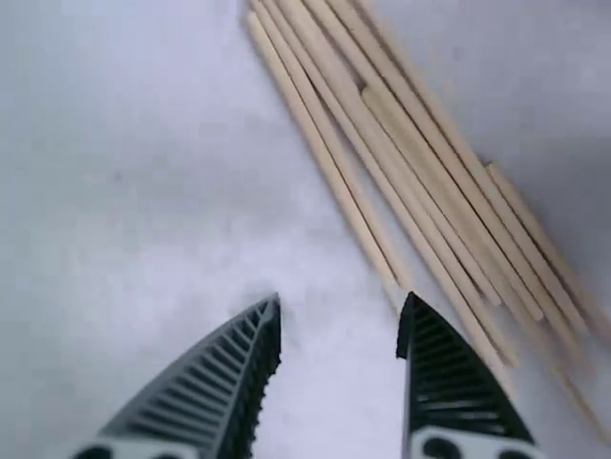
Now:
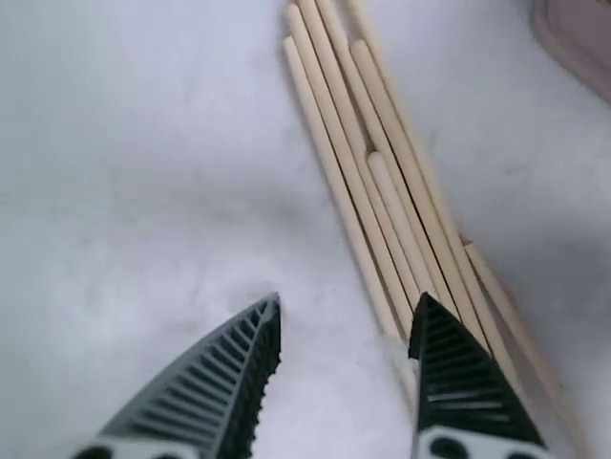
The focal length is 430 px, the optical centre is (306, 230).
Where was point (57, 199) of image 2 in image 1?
[78, 136]
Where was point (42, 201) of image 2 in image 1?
[63, 139]
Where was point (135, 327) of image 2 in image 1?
[164, 262]
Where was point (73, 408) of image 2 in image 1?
[110, 345]
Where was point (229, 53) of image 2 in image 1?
out of view
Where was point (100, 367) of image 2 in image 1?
[133, 303]
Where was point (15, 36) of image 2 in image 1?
out of view
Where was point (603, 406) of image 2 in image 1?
out of view
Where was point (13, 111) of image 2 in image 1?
[28, 48]
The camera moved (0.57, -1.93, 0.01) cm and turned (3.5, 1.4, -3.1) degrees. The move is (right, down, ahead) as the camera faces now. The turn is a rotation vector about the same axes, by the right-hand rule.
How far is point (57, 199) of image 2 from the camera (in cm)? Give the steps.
In image 1: (78, 136)
Lens distortion: small
Corrected for the turn = (78, 136) rotated by (-3.5, -1.4, 3.1) degrees = (72, 150)
Shift in y = 150 - 199 = -49 px
Pixels from centre = 150 - 230 = -80 px
Depth = (focal length * move down - pixels from centre * move ahead) / shift = (430 * (-1.93) - (-80) * 0.01) / (-49) = (-829.9 - (-0.8)) / (-49) = -829.1 / (-49) = 16.9 cm
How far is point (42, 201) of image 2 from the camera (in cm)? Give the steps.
In image 1: (63, 139)
Lens distortion: small
Corrected for the turn = (63, 139) rotated by (-3.5, -1.4, 3.1) degrees = (57, 152)
Shift in y = 152 - 201 = -49 px
Pixels from centre = 152 - 230 = -78 px
Depth = (focal length * move down - pixels from centre * move ahead) / shift = (430 * (-1.93) - (-78) * 0.01) / (-49) = (-829.9 - (-0.78)) / (-49) = -829.12 / (-49) = 16.9 cm
